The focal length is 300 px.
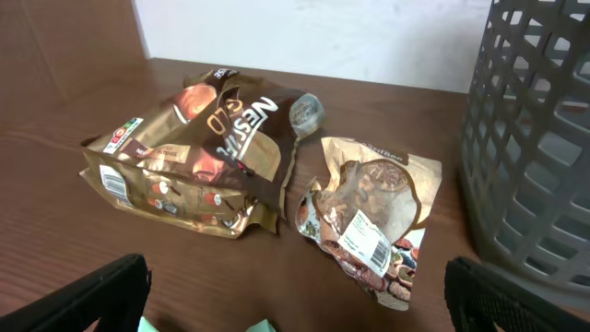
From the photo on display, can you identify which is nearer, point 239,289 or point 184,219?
point 239,289

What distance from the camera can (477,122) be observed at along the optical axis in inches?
11.90

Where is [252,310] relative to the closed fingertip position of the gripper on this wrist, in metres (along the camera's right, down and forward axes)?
(-0.035, 0.083, 0.147)

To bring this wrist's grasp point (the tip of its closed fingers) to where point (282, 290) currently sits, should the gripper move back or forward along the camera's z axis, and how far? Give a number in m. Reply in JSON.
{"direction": "forward", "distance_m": 0.160}

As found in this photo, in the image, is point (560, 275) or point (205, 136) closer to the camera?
point (560, 275)

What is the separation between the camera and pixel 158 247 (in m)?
0.289

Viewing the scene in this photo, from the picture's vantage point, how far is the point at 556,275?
0.212 meters

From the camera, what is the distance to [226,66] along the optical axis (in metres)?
0.650

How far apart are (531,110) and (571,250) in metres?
0.099

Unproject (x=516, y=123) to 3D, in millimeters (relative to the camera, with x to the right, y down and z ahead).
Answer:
(155, -31, 209)

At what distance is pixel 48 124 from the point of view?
46.9cm

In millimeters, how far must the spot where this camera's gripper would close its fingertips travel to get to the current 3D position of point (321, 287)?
177

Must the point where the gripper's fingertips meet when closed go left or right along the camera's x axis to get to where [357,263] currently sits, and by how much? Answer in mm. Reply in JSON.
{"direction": "right", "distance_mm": 52}

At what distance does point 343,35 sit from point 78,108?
0.484 m

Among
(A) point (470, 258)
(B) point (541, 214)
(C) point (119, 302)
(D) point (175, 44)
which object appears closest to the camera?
(C) point (119, 302)

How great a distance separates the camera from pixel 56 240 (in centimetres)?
29.6

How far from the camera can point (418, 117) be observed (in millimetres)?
480

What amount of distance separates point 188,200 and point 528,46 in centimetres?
29.1

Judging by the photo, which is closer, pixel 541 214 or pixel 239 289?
pixel 541 214

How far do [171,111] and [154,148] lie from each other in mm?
54

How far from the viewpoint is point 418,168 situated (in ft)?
1.195

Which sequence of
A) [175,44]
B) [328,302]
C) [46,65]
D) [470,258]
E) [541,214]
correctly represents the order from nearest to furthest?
[541,214] → [328,302] → [470,258] → [46,65] → [175,44]

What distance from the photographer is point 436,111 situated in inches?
19.55

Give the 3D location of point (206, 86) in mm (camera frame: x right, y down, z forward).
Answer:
(-103, -92, 342)

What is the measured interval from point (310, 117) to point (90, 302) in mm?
331

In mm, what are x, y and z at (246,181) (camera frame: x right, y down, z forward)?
(-48, 14, 285)

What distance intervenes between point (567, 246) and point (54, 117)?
0.659 meters
